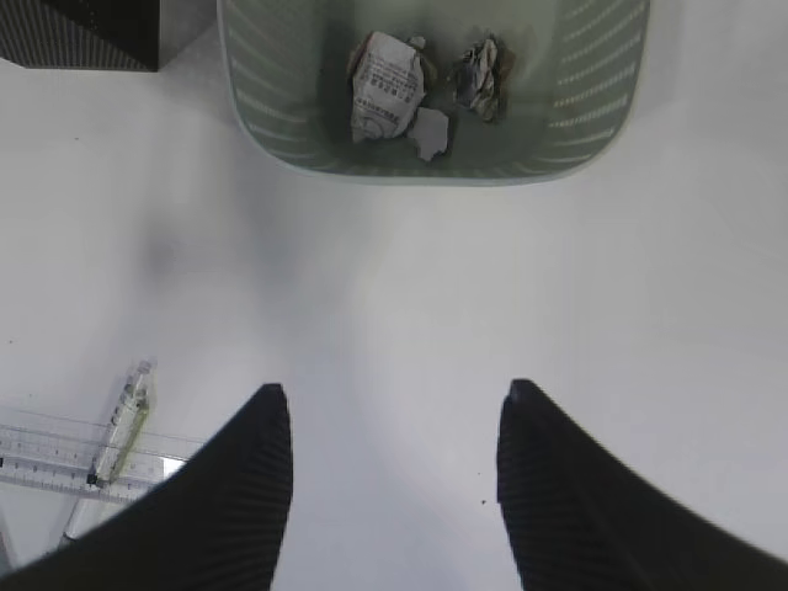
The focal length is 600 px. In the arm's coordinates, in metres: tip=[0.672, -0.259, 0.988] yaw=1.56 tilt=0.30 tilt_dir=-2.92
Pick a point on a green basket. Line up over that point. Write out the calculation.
Green basket: pixel (579, 48)
Where the gripper would land: (408, 270)
Offset right in the image ≈ 0.079 m
Offset up in the image ≈ 0.106 m
Image right, in the arm's axes = (cos(yaw), sin(yaw)) = (cos(1.56), sin(1.56)) = (0.011, 1.000)
Image up, in the arm's axes = (-sin(yaw), cos(yaw)) = (-1.000, 0.011)
Move = offset right × image right + offset up × image up = 0.079 × (0.011, 1.000) + 0.106 × (-1.000, 0.011) = (-0.105, 0.080) m
Goal = tip + move = (0.672, -0.259) + (-0.105, 0.080) = (0.567, -0.179) m
Length of the move = √((-0.105)² + 0.080²) = 0.132 m
Lined up already (within 0.02 m)? 0.132 ≥ 0.02, so no
